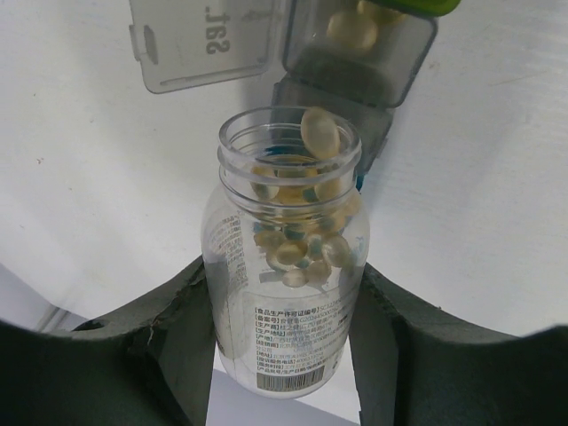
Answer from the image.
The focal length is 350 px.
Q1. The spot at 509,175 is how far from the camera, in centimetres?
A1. About 13.2 centimetres

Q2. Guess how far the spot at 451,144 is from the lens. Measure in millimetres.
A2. About 131 millimetres

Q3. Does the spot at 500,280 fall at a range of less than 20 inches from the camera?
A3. Yes

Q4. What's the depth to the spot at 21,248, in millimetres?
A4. About 456 millimetres

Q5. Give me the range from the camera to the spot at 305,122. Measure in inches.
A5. About 3.9 inches

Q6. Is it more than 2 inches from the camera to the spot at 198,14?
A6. Yes

